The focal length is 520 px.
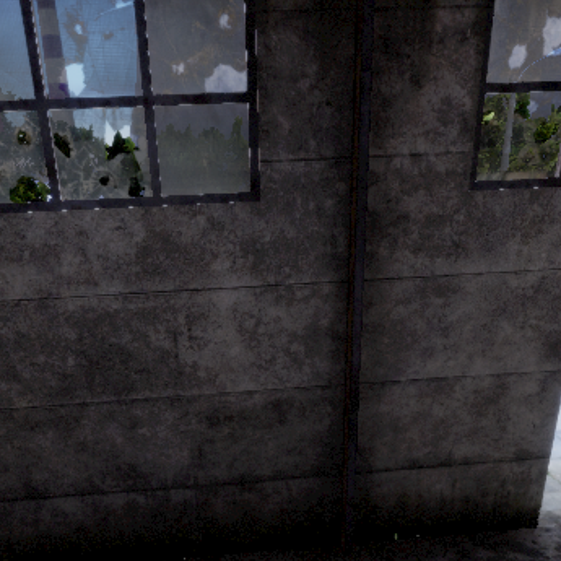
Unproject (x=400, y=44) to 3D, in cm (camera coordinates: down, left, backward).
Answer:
(-236, -121, -606)

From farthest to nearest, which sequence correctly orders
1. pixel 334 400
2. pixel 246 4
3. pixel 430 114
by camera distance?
pixel 334 400 > pixel 430 114 > pixel 246 4

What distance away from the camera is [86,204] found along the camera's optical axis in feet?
19.2

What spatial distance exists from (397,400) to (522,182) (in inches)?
116

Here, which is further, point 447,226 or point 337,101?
point 447,226

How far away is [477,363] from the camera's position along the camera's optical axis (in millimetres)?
6871

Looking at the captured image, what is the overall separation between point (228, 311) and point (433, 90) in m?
3.25

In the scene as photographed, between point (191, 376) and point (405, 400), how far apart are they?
2833 millimetres

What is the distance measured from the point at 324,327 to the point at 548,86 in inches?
140

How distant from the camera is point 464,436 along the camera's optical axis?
7.05 meters

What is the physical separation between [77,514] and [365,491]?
3979mm

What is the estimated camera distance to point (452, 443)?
704cm

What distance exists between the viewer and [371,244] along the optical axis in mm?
6381

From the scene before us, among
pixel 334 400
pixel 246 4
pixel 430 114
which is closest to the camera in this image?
pixel 246 4

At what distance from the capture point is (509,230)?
21.7 feet

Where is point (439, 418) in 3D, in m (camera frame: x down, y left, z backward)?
(1.89, -2.13, -6.94)

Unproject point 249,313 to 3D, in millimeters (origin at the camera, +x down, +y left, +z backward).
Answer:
(428, 385, -6293)

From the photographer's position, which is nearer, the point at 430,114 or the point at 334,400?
the point at 430,114

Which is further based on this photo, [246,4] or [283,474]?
[283,474]

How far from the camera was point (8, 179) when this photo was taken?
23267mm

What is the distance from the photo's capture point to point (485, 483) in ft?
23.8

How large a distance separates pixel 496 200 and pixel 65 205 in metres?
4.91

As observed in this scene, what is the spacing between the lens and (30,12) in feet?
18.1
